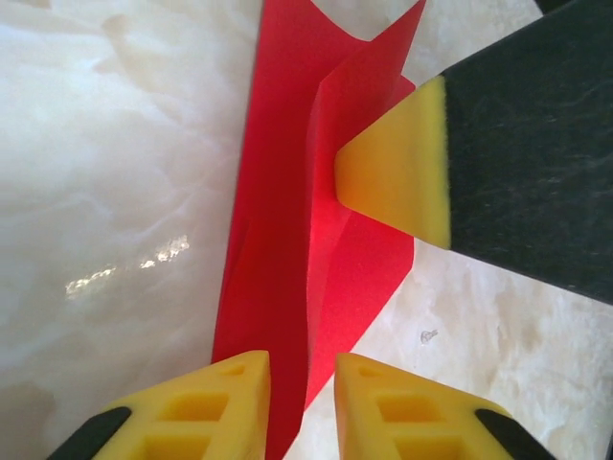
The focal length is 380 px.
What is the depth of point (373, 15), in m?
0.181
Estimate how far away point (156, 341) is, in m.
0.101
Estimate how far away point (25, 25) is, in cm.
9.0
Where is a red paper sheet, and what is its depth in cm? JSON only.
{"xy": [313, 268], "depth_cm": 13.0}
